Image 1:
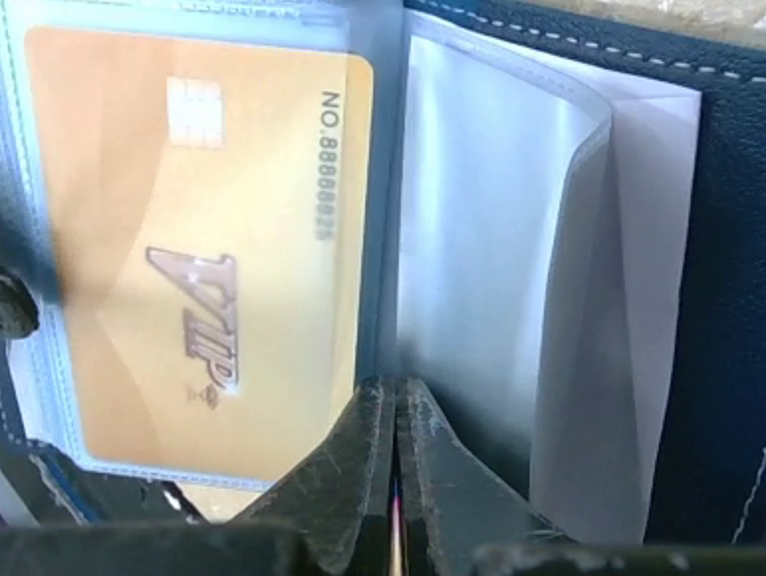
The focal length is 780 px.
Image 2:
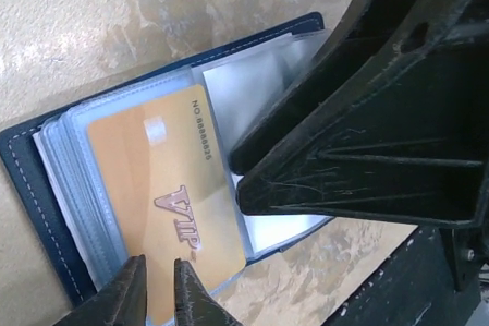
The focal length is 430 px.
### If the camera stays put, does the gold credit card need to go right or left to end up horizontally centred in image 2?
right

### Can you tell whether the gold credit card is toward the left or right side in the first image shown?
left

